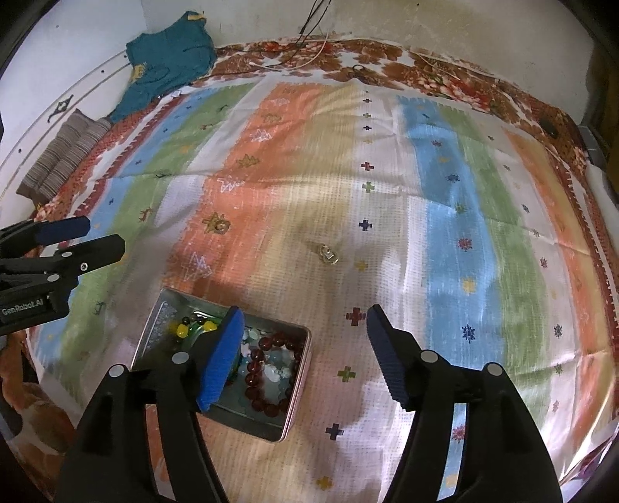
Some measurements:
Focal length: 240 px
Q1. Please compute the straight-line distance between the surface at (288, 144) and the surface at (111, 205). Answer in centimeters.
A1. About 35.6 centimeters.

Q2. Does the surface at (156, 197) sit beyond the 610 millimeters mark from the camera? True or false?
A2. false

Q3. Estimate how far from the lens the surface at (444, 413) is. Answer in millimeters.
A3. Depth: 48 millimeters.

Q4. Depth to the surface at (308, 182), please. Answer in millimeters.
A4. It's 310 millimeters away.

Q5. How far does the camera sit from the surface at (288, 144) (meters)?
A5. It's roughly 0.368 meters from the lens.

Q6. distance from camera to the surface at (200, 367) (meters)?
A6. 0.072 meters, roughly.

